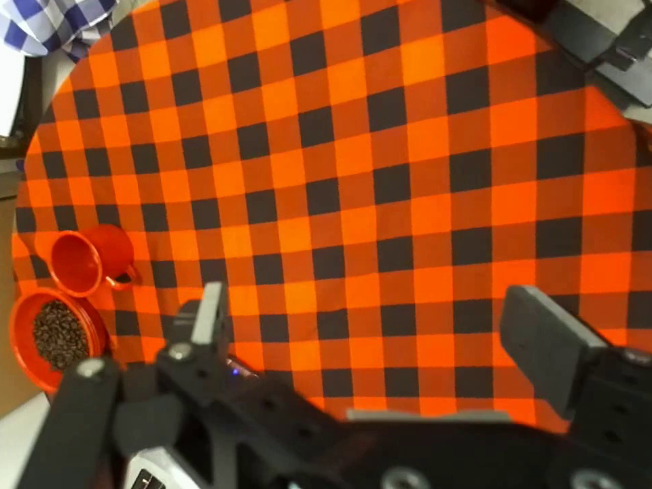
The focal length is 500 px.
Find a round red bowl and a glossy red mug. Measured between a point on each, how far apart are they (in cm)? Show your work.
Round red bowl: pixel (46, 377), depth ≈ 80.5 cm
Glossy red mug: pixel (97, 243), depth ≈ 65.3 cm
Offset in the image plane ≈ 25.5 cm
Depth offset = 80.5 - 65.3 = 15.2 cm
Distance = sqrt(offset in the image plane^2 + depth offset^2) = sqrt(25.5^2 + 15.2^2) = 29.7 cm
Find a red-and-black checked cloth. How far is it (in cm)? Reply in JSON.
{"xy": [360, 157], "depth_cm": 56.3}
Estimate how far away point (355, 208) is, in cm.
58.2
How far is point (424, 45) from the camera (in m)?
0.506
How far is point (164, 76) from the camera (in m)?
0.634
